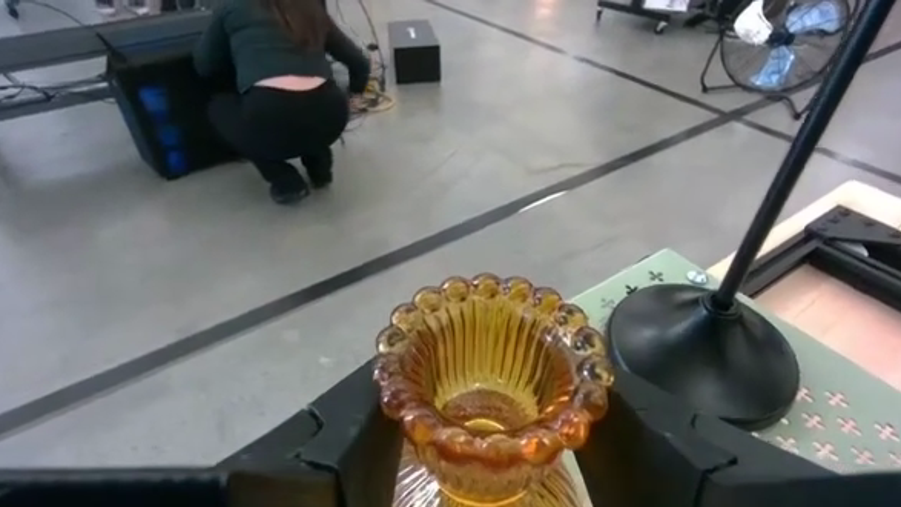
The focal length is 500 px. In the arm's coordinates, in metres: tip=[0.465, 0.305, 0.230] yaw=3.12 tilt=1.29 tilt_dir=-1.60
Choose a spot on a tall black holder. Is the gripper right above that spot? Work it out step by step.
Tall black holder: pixel (689, 338)
Where the gripper would land: (486, 368)
Offset right in the picture ~ 0.080 m
Offset up in the picture ~ 0.054 m
Picture right, in the arm's axes = (cos(yaw), sin(yaw)) = (cos(3.12), sin(3.12)) = (-1.000, 0.022)
Picture up, in the arm's axes = (-sin(yaw), cos(yaw)) = (-0.022, -1.000)
Move = offset right * picture right + offset up * picture up = 0.080 * (-1.000, 0.022) + 0.054 * (-0.022, -1.000) = (-0.081, -0.052) m
Target = tip + move = (0.465, 0.305) + (-0.081, -0.052) = (0.384, 0.253) m
Length of the move = sqrt((-0.081)**2 + (-0.052)**2) = 0.096 m
Lined up (within 0.02 m)? 0.096 >= 0.02, so no
